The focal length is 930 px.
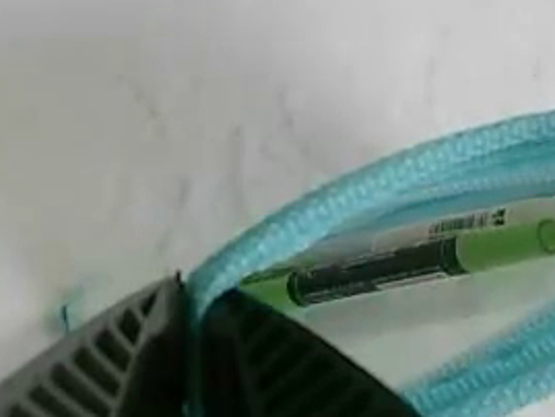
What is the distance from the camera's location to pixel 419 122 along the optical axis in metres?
0.360

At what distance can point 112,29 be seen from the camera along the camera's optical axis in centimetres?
36.6

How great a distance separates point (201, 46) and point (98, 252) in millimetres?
91

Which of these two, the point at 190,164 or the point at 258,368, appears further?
the point at 190,164

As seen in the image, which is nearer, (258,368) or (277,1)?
(258,368)

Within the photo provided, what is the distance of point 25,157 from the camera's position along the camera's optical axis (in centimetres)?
35.1

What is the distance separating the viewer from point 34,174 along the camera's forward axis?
0.349 metres

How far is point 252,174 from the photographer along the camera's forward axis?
352 mm

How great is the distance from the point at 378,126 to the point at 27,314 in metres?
0.148

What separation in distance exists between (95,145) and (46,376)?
0.251 meters

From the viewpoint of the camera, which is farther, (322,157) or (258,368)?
(322,157)

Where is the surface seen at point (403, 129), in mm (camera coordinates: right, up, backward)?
(48, 31, -359)

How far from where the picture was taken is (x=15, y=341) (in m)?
0.333

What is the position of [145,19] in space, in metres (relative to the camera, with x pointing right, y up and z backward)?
(-0.053, 0.076, -0.368)

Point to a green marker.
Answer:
[428, 259]

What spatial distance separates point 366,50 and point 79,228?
13.1 cm

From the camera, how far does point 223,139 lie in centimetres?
35.6

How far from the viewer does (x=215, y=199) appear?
0.349m
